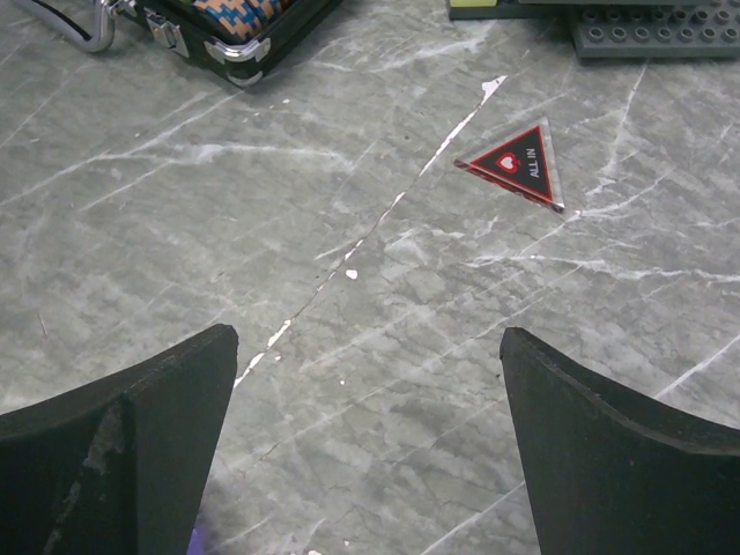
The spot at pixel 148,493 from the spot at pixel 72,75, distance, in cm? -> 33.1
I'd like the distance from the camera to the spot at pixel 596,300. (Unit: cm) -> 28.0
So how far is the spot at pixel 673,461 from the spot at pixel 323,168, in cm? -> 27.4
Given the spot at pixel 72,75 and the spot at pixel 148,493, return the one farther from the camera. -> spot at pixel 72,75
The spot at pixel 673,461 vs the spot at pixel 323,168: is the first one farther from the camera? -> nope
